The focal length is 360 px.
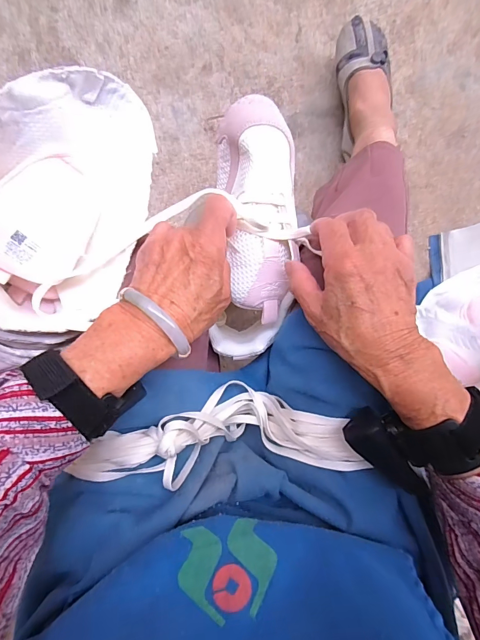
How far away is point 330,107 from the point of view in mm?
657

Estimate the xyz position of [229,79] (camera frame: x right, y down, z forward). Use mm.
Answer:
(-20, -438, 646)

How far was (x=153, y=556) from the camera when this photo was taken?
243 millimetres

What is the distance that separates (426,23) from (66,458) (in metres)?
0.89

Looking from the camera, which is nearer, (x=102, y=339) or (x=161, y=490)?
(x=102, y=339)

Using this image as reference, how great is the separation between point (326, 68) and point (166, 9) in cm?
30.7

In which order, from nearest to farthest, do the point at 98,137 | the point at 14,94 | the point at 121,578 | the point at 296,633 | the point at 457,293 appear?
the point at 296,633 < the point at 121,578 < the point at 14,94 < the point at 98,137 < the point at 457,293

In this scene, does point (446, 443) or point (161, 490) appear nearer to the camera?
point (446, 443)

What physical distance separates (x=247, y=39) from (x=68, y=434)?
731mm

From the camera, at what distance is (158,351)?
24.1 cm

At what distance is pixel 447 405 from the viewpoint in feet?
0.77

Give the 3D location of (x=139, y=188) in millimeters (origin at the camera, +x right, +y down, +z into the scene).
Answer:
(-89, -116, 313)

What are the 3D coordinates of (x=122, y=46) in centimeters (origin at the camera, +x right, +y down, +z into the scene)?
(-21.3, -49.6, 64.5)

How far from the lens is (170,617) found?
0.21m

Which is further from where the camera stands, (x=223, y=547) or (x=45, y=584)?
(x=45, y=584)

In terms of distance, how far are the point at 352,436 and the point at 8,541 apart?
0.789ft

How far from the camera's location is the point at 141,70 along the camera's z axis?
0.65 meters

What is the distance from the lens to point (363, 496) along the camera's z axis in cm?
30.2

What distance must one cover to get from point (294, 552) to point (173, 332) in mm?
174

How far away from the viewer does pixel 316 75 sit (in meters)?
0.65

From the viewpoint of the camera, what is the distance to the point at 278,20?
0.64m

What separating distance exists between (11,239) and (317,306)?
0.851 feet

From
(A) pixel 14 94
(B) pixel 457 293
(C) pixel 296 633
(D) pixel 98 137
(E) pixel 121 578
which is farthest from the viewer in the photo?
(B) pixel 457 293
